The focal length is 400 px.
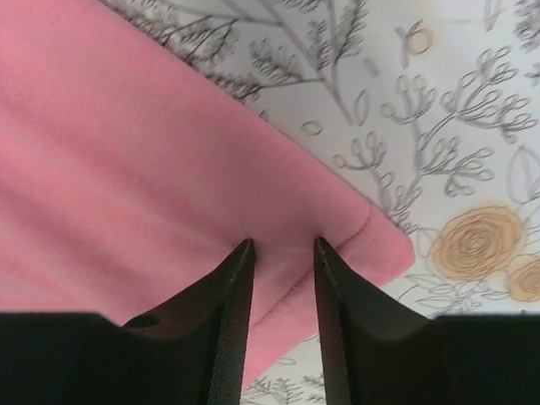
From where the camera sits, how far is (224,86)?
120 mm

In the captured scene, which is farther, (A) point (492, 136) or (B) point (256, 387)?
(B) point (256, 387)

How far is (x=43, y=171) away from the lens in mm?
133

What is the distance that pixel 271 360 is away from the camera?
0.188 meters

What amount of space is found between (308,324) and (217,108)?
0.103 meters

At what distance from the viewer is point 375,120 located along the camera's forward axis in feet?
0.421

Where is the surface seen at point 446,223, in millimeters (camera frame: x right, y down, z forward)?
(70, 8, 152)

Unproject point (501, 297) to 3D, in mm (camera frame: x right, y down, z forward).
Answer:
(107, 44, 177)

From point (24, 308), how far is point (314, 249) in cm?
12.2

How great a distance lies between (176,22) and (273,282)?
0.101m

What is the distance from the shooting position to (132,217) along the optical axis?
14.4cm

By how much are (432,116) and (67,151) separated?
0.394 feet

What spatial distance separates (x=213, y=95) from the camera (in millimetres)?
121

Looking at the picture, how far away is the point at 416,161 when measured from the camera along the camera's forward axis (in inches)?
5.39

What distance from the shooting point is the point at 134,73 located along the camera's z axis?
0.383 ft

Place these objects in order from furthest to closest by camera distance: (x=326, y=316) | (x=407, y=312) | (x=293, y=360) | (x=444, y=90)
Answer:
(x=293, y=360), (x=444, y=90), (x=326, y=316), (x=407, y=312)

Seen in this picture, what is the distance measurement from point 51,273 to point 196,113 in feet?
0.285

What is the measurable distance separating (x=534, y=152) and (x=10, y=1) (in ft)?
0.562

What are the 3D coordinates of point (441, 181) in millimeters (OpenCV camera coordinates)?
(63, -8, 142)

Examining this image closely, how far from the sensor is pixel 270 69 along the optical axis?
4.65 inches

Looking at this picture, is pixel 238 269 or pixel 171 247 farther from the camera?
pixel 171 247

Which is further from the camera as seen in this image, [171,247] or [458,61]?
[171,247]

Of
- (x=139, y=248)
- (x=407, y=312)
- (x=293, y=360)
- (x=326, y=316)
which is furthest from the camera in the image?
(x=293, y=360)
